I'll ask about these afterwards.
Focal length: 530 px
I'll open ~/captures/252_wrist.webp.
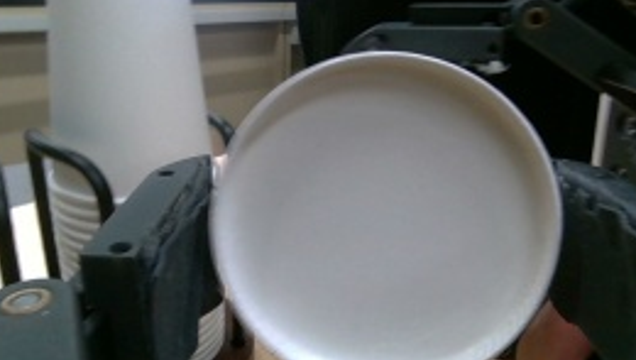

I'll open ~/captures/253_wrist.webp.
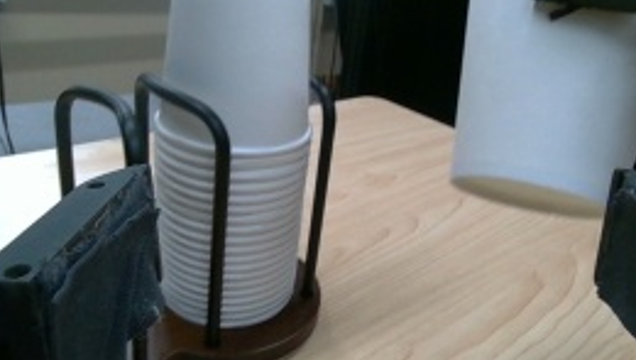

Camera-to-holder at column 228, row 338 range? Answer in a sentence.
The range from the camera to the holder at column 228, row 338 is 26.0 cm.
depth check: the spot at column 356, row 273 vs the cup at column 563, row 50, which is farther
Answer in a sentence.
Between the spot at column 356, row 273 and the cup at column 563, row 50, the greater distance from the camera belongs to the spot at column 356, row 273.
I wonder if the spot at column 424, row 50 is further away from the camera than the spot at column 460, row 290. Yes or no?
yes
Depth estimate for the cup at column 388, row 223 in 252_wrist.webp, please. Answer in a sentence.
The cup at column 388, row 223 in 252_wrist.webp lies at roughly 9.0 cm from the camera.
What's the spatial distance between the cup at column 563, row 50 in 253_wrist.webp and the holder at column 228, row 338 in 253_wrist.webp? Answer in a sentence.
The 3D distance between the cup at column 563, row 50 in 253_wrist.webp and the holder at column 228, row 338 in 253_wrist.webp comes to 19.5 cm.
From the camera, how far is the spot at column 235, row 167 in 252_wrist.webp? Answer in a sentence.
Along the camera's viewing axis, the spot at column 235, row 167 in 252_wrist.webp is 9.1 cm out.
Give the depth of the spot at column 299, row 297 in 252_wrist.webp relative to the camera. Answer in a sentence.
The depth of the spot at column 299, row 297 in 252_wrist.webp is 8.8 cm.
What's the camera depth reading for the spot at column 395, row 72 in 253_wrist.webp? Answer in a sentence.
The spot at column 395, row 72 in 253_wrist.webp has a depth from the camera of 161.8 cm.
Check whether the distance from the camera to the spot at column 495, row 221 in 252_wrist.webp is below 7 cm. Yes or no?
no
